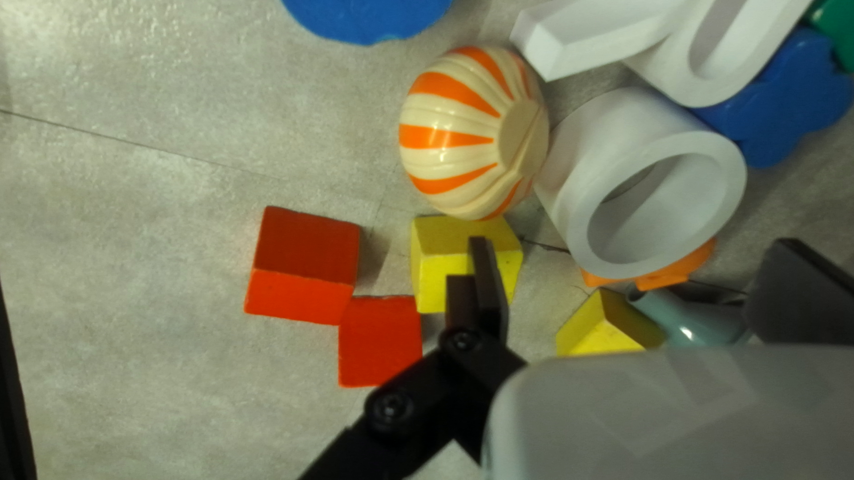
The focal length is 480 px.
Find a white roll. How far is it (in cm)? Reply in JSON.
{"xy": [647, 149], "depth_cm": 15.5}
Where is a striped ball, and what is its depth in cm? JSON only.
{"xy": [473, 117], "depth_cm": 13.6}
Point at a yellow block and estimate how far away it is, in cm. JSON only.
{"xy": [440, 232], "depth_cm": 19.4}
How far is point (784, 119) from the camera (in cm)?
15.4
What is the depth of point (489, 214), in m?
0.156
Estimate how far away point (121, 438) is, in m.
0.281
